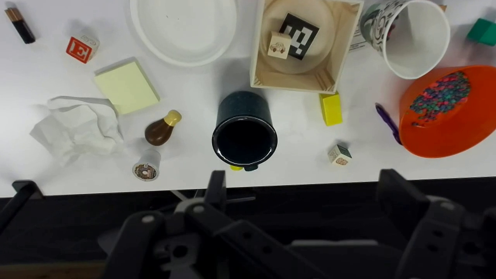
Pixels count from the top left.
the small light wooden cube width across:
1.2 inches
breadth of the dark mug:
3.8 inches
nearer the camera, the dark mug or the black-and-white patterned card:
the black-and-white patterned card
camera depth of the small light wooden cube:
16.4 inches
